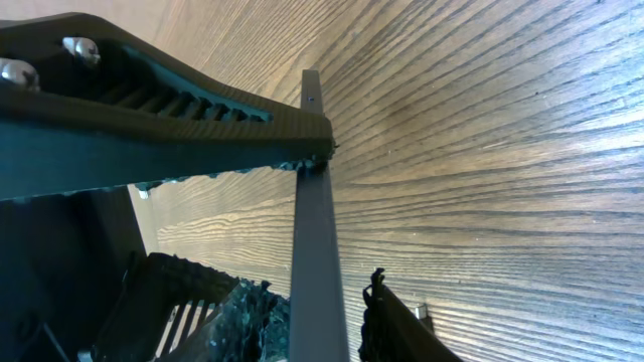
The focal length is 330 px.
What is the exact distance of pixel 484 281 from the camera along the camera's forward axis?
183 mm

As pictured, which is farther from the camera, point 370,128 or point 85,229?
point 370,128

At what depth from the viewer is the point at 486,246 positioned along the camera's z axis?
18.0cm

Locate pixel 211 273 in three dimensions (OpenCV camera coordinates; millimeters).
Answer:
(-46, 40, 140)

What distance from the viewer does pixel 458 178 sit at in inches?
7.42

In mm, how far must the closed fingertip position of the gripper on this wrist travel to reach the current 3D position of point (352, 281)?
183

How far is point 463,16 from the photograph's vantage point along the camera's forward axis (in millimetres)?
175

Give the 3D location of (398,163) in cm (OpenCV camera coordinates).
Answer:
(5.4, -1.1, 22.0)

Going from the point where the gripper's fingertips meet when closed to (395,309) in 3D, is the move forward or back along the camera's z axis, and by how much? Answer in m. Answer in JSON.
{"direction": "back", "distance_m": 0.021}

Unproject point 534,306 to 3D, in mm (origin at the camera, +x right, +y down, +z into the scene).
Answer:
(110, 64, 164)

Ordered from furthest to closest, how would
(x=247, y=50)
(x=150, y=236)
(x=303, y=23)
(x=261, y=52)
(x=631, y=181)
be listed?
(x=150, y=236) > (x=247, y=50) > (x=261, y=52) > (x=303, y=23) > (x=631, y=181)

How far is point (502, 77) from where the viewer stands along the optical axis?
0.537ft

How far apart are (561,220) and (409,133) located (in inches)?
3.76

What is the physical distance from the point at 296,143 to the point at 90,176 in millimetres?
42

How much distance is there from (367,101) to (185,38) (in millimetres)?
401

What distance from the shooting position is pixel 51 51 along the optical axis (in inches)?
2.71

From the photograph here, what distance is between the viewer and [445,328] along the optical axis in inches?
8.12

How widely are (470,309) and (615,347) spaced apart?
0.06m

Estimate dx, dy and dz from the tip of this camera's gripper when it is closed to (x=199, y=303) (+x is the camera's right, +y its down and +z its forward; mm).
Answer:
(-49, 16, 38)

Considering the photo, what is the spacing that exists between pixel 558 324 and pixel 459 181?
0.08 meters

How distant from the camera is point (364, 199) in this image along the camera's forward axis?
0.25 m

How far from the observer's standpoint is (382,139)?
228mm

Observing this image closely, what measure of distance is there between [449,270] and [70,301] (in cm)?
18.6

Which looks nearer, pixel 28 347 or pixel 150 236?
pixel 28 347

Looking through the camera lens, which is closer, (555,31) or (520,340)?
(555,31)

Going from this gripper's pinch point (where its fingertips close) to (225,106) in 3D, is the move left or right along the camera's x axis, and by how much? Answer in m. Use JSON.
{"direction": "left", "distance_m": 0.023}

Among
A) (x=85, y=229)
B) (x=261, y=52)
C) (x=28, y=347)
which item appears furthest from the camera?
(x=261, y=52)
